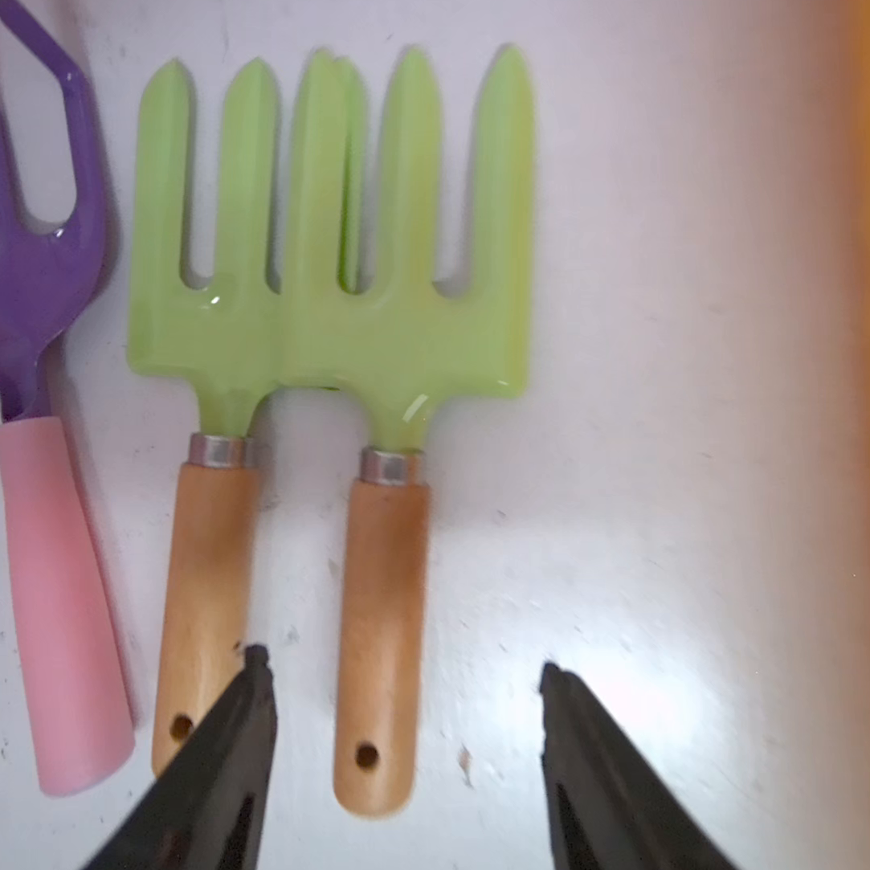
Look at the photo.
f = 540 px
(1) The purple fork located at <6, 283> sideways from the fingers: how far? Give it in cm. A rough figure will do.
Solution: Left 12 cm.
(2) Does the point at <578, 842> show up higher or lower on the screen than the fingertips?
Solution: Lower.
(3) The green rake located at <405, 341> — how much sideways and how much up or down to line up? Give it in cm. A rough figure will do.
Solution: Right 0 cm and up 3 cm.
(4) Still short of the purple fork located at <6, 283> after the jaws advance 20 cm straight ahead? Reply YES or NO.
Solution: NO.
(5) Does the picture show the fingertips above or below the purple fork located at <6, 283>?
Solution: Below.
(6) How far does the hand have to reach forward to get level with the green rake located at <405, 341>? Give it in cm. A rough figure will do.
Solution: About 8 cm.
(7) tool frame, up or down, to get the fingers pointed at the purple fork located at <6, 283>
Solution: Up.
